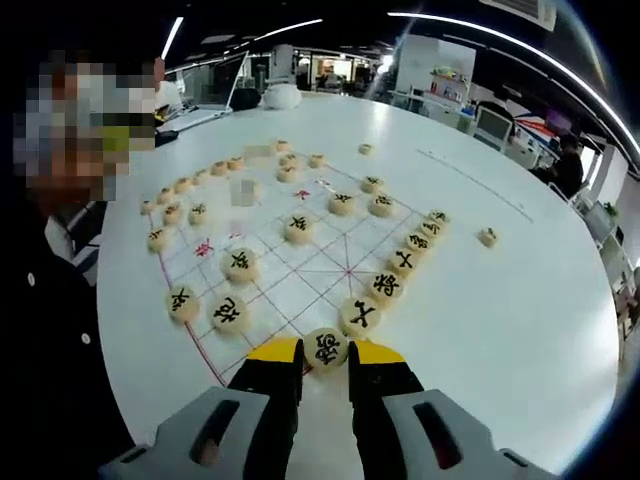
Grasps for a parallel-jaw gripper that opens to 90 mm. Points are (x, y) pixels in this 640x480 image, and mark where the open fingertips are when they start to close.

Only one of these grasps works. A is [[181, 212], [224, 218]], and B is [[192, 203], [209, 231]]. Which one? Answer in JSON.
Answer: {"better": "B", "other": "blocked"}

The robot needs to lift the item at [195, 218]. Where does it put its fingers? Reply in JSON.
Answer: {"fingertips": [[181, 225], [216, 208]]}

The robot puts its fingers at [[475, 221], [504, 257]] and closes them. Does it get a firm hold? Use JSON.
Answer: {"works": true}

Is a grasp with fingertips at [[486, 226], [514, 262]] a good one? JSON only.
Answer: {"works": false, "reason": "slips"}

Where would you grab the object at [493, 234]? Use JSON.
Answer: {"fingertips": [[474, 227], [501, 250]]}

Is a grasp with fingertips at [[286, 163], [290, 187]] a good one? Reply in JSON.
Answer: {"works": false, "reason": "blocked"}

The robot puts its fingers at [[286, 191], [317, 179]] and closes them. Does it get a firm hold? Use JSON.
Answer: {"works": false, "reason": "misses"}

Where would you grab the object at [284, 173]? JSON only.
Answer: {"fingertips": [[268, 177], [304, 174]]}

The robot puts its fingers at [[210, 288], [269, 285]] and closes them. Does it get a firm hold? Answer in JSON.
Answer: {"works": false, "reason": "slips"}

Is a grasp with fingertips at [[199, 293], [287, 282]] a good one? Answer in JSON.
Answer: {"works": false, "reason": "slips"}

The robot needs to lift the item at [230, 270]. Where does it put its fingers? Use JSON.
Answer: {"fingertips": [[212, 279], [269, 256]]}

